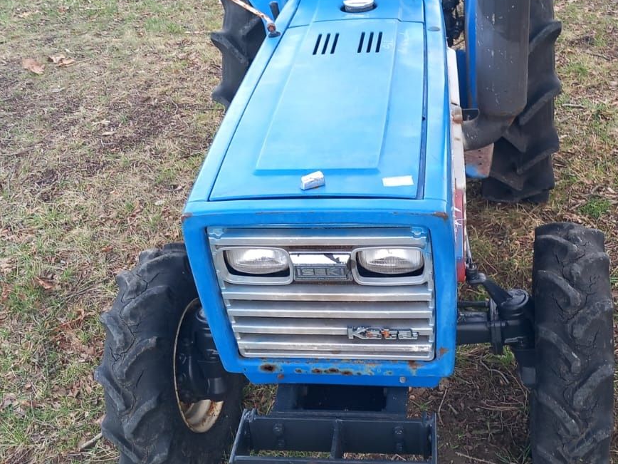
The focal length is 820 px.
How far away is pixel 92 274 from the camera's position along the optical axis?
167 inches

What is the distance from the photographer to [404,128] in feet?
8.13

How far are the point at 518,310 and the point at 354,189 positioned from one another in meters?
0.90

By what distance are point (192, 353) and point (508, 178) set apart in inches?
76.4

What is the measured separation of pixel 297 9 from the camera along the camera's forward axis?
3199 millimetres

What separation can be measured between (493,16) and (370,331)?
113 centimetres

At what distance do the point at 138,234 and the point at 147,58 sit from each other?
2.13 meters

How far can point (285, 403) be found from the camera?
2.81 meters

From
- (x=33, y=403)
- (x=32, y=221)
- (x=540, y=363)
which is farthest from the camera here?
(x=32, y=221)

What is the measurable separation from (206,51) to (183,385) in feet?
12.0

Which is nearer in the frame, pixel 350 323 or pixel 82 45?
pixel 350 323

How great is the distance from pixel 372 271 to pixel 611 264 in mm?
1811

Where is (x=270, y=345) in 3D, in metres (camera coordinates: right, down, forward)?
(-0.12, 0.36, 2.61)

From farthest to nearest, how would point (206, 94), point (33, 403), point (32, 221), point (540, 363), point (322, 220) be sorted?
point (206, 94) > point (32, 221) > point (33, 403) > point (540, 363) > point (322, 220)

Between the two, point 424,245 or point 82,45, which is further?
point 82,45

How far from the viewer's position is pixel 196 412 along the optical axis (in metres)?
3.16

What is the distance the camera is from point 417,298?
2387 millimetres

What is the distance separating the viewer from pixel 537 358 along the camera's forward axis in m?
2.73

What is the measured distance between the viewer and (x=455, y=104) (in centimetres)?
286

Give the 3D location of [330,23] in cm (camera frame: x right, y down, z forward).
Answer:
(8, -78, 304)

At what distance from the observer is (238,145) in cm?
254

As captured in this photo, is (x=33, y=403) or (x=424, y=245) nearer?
(x=424, y=245)

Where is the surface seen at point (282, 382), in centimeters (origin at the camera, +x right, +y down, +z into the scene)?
(-9, 50, 279)
